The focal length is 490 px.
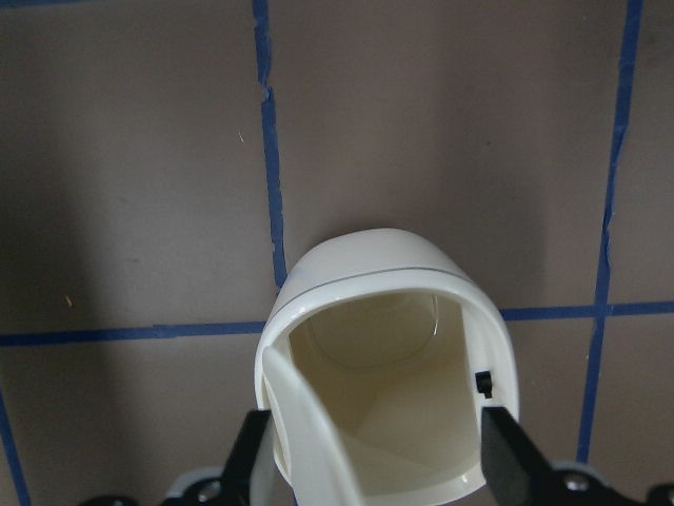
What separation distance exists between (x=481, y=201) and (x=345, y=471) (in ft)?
0.673

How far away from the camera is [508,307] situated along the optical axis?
372mm

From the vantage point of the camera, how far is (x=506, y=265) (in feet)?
1.191

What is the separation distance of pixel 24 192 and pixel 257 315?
18.6 centimetres

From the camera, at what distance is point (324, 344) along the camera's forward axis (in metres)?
0.368

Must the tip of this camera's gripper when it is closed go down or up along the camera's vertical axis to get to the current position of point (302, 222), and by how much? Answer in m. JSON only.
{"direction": "up", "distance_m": 0.079}

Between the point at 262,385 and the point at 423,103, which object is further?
the point at 423,103

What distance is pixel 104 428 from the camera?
15.63 inches

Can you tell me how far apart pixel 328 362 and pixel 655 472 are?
0.305 meters

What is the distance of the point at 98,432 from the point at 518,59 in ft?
1.403

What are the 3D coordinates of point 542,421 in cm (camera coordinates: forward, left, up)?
(40.0, -16.4, -14.1)

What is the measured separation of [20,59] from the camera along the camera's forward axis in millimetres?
318

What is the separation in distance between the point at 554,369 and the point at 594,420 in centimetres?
6.1

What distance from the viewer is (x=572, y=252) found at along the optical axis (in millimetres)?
361

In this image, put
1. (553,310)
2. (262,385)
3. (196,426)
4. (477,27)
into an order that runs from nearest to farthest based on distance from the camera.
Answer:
(262,385) < (477,27) < (553,310) < (196,426)

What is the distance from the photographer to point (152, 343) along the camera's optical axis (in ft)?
1.236

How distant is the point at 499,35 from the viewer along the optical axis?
1.043 ft

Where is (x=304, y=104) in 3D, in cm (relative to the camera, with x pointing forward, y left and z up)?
(32.9, 2.6, 9.8)

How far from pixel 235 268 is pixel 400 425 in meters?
0.161

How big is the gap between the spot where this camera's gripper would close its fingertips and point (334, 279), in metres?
0.082

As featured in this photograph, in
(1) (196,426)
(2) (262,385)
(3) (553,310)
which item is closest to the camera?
(2) (262,385)

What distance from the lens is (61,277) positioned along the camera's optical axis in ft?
1.186

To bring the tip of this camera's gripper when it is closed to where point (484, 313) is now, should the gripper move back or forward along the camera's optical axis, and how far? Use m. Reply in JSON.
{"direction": "forward", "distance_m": 0.069}

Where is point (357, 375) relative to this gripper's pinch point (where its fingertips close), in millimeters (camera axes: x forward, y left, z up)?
(209, 0, -35)

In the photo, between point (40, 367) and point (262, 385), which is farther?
point (40, 367)

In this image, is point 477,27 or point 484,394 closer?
point 484,394

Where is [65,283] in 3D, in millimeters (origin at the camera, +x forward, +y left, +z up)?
(363, 207, -25)
